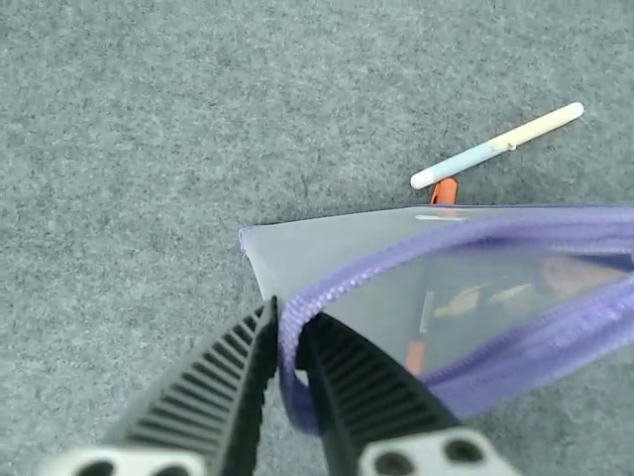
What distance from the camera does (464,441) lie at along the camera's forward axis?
7.6 cm

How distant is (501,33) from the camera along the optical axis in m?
0.349

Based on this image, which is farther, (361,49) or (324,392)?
(361,49)

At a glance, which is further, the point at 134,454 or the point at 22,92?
the point at 22,92

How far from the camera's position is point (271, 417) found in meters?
0.286

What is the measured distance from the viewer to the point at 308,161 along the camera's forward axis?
0.322m

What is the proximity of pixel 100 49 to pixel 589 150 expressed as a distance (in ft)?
1.217

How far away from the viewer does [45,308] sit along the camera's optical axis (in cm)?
29.6

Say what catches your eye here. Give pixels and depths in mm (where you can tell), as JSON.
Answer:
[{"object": "orange pen", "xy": [446, 191], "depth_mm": 311}, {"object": "pouch", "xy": [396, 259]}, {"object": "grey tabletop", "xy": [149, 120], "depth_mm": 325}, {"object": "pastel pen", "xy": [495, 149], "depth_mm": 318}]

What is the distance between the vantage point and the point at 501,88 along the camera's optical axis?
1.113 feet

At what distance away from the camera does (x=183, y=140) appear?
1.059ft

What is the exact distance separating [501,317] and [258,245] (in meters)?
0.154

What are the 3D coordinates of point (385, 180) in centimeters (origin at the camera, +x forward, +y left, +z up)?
(32.1, -5.0, 4.2)

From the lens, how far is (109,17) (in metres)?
0.342

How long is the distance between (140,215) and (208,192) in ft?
0.161

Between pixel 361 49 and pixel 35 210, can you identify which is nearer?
pixel 35 210

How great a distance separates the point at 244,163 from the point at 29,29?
197mm

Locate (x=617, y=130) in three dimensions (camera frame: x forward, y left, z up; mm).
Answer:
(335, -226, 81)
